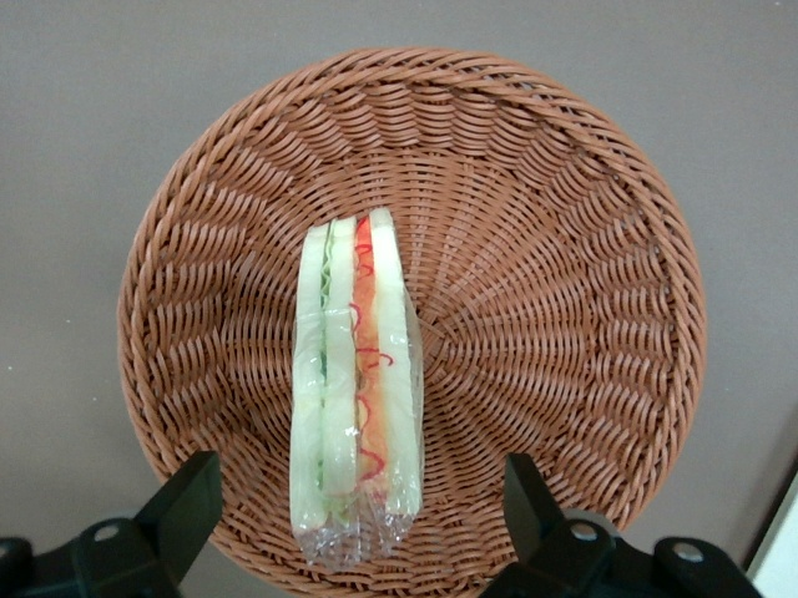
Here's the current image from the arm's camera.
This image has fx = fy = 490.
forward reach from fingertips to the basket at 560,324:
12.1 centimeters
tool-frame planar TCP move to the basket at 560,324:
Right by 10.4 centimeters, up by 2.2 centimeters
